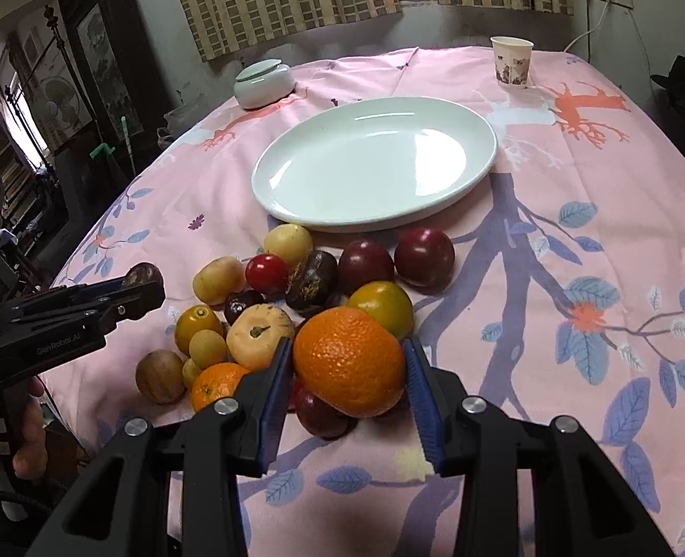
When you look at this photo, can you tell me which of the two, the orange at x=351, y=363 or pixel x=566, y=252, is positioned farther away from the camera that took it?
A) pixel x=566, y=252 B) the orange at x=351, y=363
A
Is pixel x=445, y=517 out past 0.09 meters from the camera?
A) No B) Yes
B
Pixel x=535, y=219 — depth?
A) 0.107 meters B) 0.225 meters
B
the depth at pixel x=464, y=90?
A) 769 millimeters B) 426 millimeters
B
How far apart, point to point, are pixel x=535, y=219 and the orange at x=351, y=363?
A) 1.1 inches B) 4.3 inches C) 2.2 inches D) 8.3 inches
D
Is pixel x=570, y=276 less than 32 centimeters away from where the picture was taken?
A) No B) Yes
B
